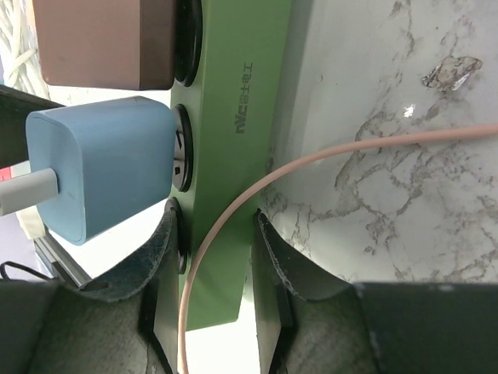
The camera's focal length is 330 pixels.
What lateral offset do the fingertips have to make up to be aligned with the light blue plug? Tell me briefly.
Close to 1.3 inches to the left.
